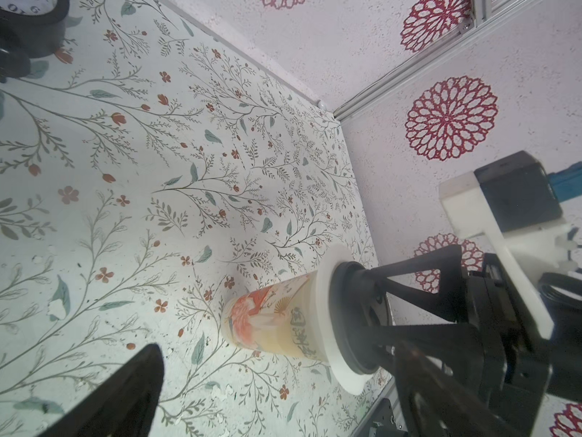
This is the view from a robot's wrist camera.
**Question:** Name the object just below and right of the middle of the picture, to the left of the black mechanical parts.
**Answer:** A patterned cup

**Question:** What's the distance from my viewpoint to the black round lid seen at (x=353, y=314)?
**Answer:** 200mm.

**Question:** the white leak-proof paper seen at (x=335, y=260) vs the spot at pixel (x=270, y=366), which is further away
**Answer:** The spot at pixel (x=270, y=366).

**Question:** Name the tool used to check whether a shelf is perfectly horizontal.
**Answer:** A spirit level

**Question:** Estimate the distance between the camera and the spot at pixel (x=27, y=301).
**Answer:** 187mm.

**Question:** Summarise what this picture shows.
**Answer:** A patterned cup with a white disc and a black round piece at its top sits by black mechanical parts on a surface printed with leaves and flowers.

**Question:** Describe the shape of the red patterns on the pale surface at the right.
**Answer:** The red patterns are round, like lacy flowers.

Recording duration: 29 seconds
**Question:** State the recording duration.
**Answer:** The recording duration is 29 seconds.

